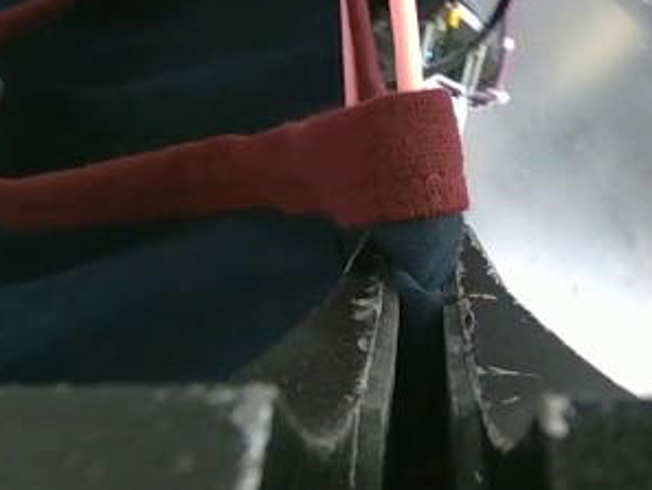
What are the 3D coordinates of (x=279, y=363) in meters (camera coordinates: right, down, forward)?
(-0.004, 0.012, 0.090)

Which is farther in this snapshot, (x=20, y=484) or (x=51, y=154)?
(x=51, y=154)

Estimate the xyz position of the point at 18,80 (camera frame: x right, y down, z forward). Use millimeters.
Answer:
(-92, -50, 267)

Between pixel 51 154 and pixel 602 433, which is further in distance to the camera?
pixel 51 154

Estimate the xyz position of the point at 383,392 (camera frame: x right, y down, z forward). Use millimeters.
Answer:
(6, 13, 82)

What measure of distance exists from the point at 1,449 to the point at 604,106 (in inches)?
26.29

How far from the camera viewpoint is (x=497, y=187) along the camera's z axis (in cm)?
53.8

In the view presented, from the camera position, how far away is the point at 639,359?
0.568 m

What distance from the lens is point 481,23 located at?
1.888 ft

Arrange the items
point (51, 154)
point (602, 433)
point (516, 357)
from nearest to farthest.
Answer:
point (602, 433) → point (516, 357) → point (51, 154)

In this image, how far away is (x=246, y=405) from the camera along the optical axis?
0.120 feet

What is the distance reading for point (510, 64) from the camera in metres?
0.594

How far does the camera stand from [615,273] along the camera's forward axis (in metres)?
0.586

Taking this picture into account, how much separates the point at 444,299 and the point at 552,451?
73 mm

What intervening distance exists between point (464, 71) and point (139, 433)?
53.8 cm

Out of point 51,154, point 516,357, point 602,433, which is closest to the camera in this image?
point 602,433

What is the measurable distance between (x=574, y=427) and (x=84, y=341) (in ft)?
0.611

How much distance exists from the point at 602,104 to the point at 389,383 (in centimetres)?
61.9

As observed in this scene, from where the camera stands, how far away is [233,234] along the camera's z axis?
0.606ft

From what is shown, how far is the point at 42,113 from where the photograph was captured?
0.264 metres

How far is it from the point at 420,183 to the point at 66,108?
6.79 inches

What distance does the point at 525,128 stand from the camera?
1.901ft
